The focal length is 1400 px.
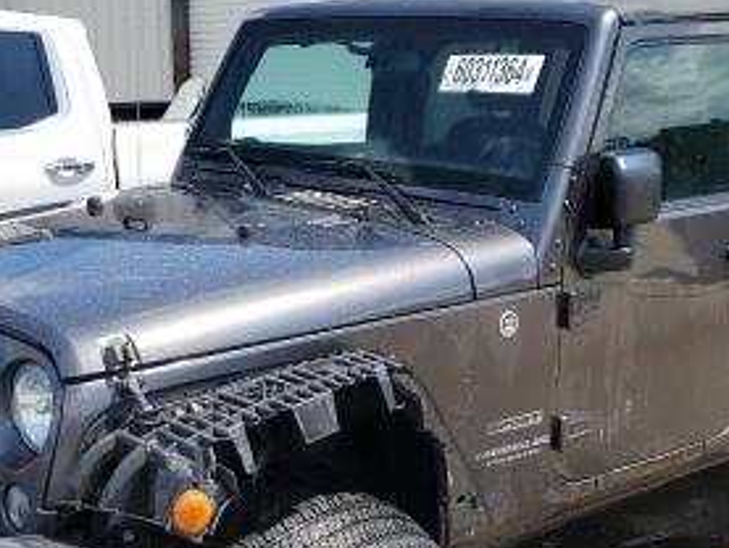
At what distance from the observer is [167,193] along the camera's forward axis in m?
4.29

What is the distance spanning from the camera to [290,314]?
10.3ft

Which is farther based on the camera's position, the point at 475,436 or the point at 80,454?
the point at 475,436

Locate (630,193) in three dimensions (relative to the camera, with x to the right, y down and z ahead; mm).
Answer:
(659, -197, 3521)

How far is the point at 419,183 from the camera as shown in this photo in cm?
387

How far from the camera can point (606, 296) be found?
3739mm

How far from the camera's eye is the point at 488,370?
3.45 metres

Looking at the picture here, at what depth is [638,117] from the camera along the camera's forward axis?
153 inches

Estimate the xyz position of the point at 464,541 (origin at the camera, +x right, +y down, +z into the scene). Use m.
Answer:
(0.25, 0.66, 3.45)

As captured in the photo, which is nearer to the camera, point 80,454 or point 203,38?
point 80,454

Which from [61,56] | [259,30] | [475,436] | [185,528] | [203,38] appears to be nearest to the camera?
[185,528]

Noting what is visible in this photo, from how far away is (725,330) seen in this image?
4.17 metres

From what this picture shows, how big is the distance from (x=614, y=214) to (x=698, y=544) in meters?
1.97

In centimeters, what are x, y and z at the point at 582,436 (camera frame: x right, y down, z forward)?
(58, 43, 375)

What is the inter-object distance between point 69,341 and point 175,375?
0.76 ft

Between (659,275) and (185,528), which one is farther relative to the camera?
(659,275)

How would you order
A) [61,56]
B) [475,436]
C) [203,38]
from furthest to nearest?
[203,38]
[61,56]
[475,436]

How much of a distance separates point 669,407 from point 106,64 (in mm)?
10199

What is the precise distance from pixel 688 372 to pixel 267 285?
4.86ft

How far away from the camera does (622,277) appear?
12.4 feet

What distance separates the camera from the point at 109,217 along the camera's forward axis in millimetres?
3915

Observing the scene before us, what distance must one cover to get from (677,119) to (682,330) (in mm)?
597

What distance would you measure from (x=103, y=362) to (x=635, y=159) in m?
1.46
